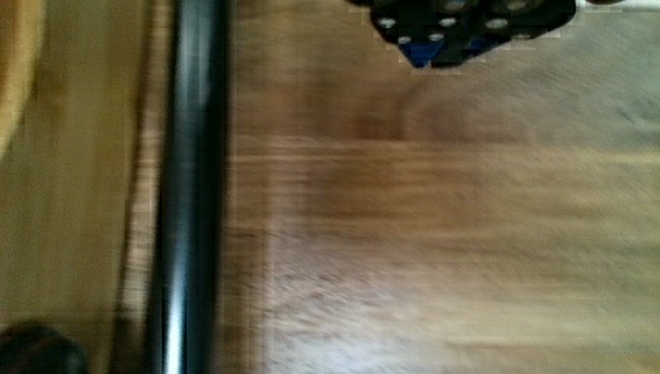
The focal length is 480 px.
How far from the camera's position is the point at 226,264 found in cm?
21.4

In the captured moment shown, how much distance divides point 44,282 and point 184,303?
0.051 m

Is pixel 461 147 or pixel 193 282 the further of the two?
pixel 461 147

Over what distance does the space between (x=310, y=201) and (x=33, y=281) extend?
0.110 metres

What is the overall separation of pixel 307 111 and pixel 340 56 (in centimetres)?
3.3

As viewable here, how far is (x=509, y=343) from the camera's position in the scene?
0.660 ft

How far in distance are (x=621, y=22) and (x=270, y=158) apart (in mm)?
184

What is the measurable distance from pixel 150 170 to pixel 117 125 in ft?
0.085

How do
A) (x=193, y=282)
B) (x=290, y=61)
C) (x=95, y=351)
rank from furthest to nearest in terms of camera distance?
(x=290, y=61) → (x=95, y=351) → (x=193, y=282)

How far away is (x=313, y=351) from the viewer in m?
0.204

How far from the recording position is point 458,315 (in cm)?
20.5

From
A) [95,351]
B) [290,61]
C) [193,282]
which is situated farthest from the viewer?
[290,61]

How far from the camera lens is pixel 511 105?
22.8 cm

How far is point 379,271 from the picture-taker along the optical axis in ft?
0.692

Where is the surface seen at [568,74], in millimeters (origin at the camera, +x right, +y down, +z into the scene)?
(111, -52, 231)

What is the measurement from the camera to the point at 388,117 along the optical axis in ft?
0.751

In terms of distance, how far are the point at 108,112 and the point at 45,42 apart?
44 millimetres

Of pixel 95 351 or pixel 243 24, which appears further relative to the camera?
pixel 243 24

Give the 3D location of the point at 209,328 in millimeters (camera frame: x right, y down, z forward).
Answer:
(-38, 44, 144)

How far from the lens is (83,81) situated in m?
0.179

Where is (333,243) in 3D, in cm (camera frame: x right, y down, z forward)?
(-0.2, 2.8, 21.5)

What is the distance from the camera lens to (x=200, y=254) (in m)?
0.147

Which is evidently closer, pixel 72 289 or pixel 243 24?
pixel 72 289
